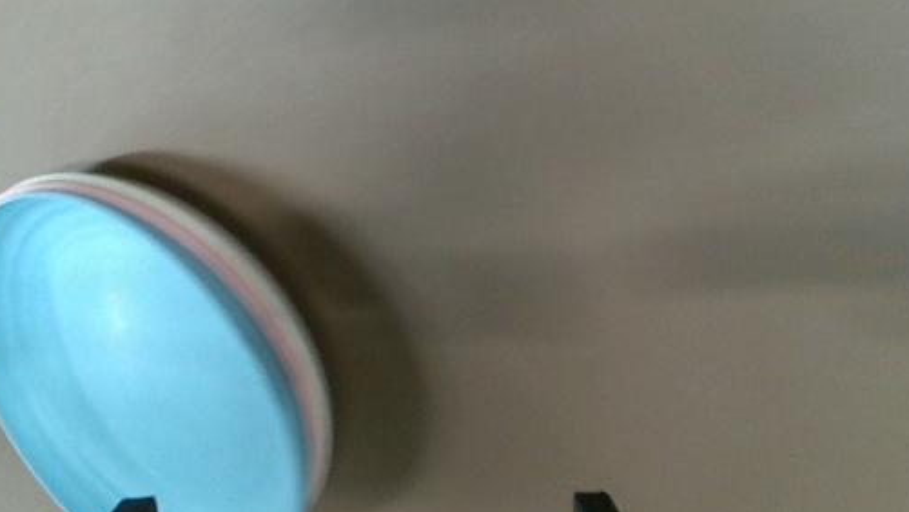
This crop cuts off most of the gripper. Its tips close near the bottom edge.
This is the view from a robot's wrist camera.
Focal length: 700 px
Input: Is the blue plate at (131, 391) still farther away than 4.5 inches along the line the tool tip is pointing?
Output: Yes
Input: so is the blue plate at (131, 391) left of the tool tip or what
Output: Yes
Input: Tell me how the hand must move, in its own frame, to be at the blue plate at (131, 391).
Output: Left by 4.8 inches, then down by 1.1 inches, then forward by 6.6 inches
